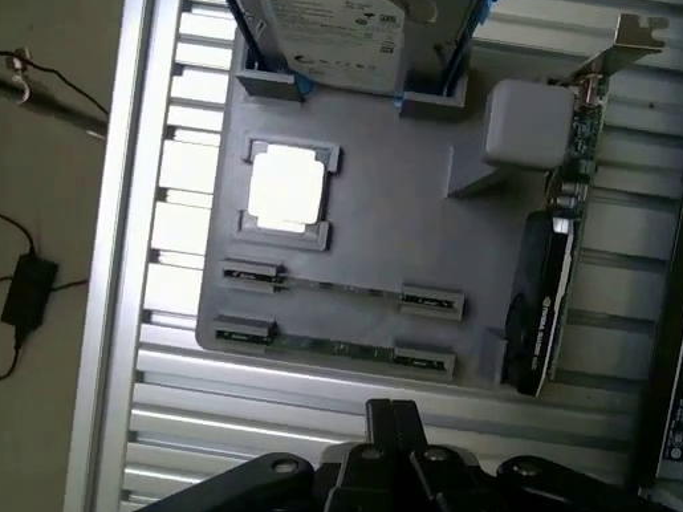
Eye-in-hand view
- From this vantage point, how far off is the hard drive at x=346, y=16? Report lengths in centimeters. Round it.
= 22
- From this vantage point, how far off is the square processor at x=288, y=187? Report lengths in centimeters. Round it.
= 31
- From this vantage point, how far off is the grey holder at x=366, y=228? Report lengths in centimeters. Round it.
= 32
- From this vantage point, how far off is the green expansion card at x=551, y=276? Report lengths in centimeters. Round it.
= 25
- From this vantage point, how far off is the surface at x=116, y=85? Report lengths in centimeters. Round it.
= 34
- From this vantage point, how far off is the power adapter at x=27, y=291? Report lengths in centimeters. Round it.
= 119
